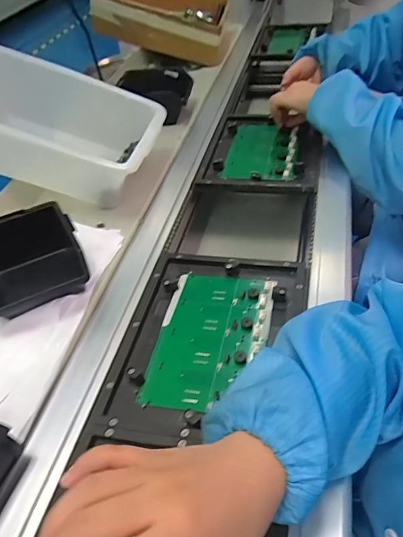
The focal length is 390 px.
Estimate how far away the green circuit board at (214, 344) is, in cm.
44.1
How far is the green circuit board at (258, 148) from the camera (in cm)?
70.0
